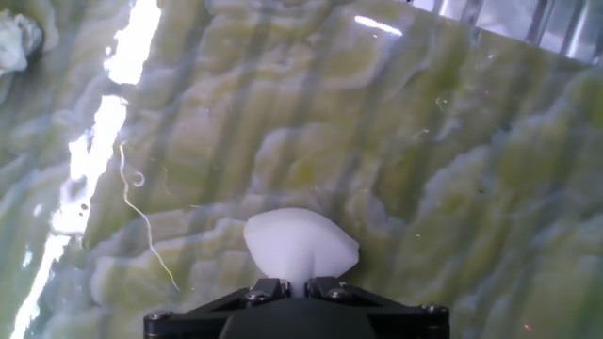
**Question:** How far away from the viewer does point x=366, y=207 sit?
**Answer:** 264 millimetres

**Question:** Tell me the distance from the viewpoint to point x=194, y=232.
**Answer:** 273 millimetres

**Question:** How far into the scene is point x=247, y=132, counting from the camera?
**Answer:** 270 millimetres

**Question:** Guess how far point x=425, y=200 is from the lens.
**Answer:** 261 millimetres

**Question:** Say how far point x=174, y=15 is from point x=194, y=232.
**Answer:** 139 millimetres

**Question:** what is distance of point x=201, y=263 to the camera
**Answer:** 273 millimetres

